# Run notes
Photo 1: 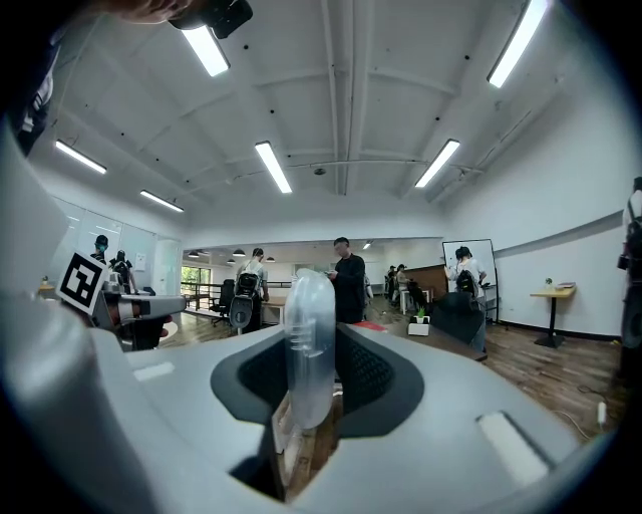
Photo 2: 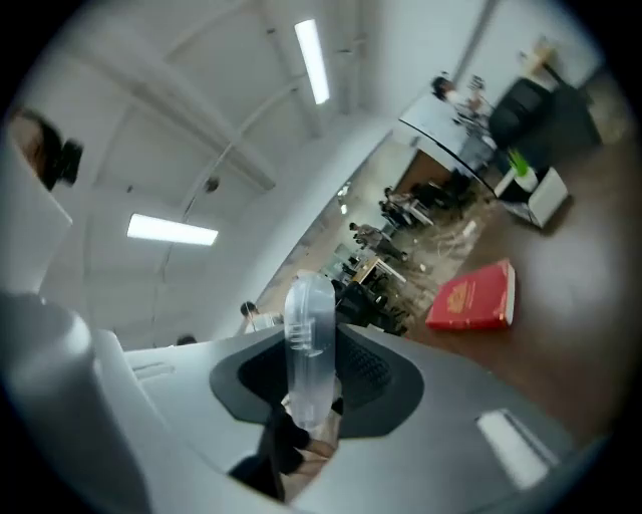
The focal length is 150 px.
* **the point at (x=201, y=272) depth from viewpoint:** 3.20 meters.
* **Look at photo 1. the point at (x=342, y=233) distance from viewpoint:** 3.70 meters.
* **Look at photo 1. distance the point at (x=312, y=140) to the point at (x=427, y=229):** 3.46 meters.
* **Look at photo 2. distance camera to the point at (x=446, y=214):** 2.68 meters.
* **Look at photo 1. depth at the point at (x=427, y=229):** 3.49 meters.
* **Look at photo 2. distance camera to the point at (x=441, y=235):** 2.41 meters.
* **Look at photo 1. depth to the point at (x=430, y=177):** 2.14 meters.
